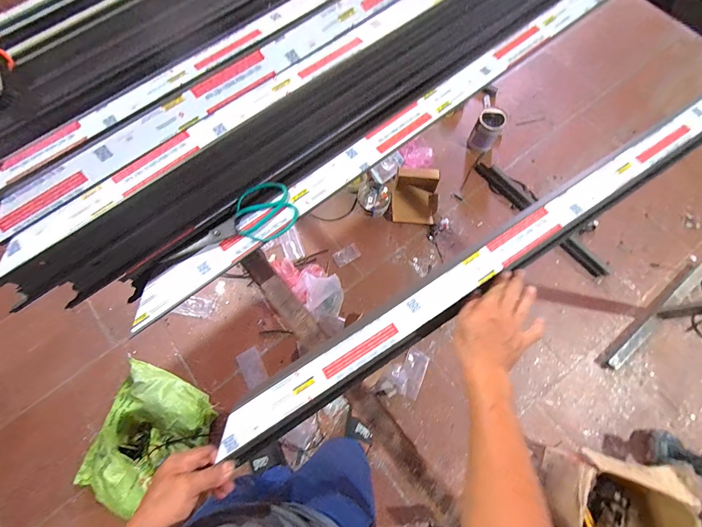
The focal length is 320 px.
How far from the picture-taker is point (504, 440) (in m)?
0.350

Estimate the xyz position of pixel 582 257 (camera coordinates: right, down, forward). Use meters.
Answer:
(1.022, -0.028, 1.396)

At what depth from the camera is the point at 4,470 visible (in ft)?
3.845

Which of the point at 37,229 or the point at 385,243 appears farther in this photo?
the point at 385,243

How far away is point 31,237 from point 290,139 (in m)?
0.370

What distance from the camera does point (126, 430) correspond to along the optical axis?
1.095m

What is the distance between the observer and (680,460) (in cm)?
107.5

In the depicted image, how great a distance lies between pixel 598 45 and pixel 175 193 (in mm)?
2206

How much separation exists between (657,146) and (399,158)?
106.3 centimetres

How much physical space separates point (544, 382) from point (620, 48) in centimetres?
176.0

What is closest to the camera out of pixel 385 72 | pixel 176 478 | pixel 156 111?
pixel 176 478

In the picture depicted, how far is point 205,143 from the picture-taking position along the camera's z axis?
1.473ft

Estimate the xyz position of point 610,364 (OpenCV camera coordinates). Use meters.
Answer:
(1.019, 0.395, 1.244)

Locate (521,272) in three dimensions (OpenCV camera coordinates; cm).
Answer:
(27.0, 1.5, 50.0)

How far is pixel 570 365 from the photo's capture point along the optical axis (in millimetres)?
1261

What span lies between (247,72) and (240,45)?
0.190 ft

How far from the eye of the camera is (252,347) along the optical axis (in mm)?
1276

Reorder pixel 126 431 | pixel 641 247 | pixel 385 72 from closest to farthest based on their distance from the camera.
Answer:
pixel 385 72 < pixel 126 431 < pixel 641 247

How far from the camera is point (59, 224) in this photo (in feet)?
1.338

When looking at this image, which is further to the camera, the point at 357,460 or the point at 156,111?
the point at 357,460

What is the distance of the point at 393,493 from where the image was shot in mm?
1142

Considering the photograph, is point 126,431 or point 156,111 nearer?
point 156,111

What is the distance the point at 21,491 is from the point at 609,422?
219.2cm
